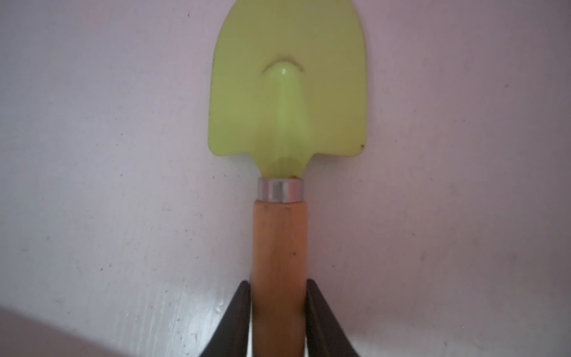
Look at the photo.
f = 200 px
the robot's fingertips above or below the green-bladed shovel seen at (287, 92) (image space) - below
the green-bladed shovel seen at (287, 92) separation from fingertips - 8.4 centimetres
